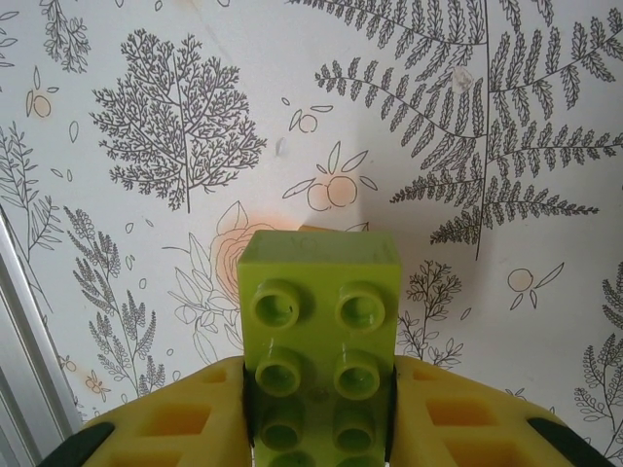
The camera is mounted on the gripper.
Input: Any idea how far the lime-green brick at (321, 311) is from the surface at (122, 130) (cm)?
Output: 10.6 centimetres
Input: Please identify which of the lime-green brick at (321, 311) and the surface at (452, 75) is nearest the camera.
Output: the lime-green brick at (321, 311)
Input: Looking at this photo, would you say the surface at (221, 190) is nearer to the camera than the surface at (15, 252)? Write 1 for yes and 0 for no.
Output: 1
Input: How far does the surface at (568, 175) lie from the point of view of this shot (cm)?
Output: 11.2 centimetres
Input: What's the distance from my viewpoint to the surface at (234, 401) (cm)?
Output: 7.2 centimetres
Input: closer one? the surface at (122, 130) / the surface at (458, 30)
Output: the surface at (458, 30)
Input: From the surface at (452, 75), how far is the surface at (458, 30) (cm)?
Output: 1.2 centimetres
